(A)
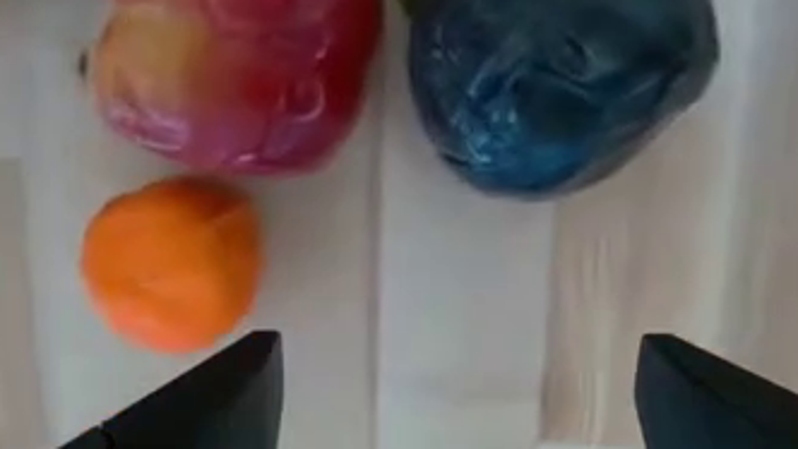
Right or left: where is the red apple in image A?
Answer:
left
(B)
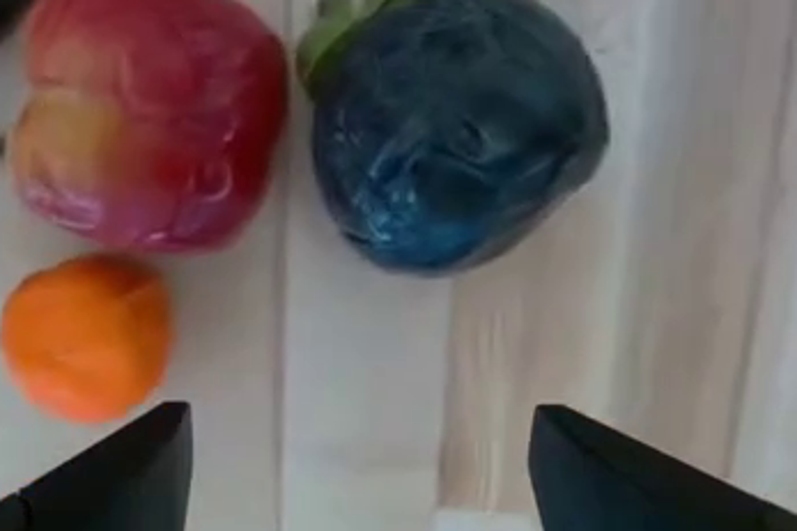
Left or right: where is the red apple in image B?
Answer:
left
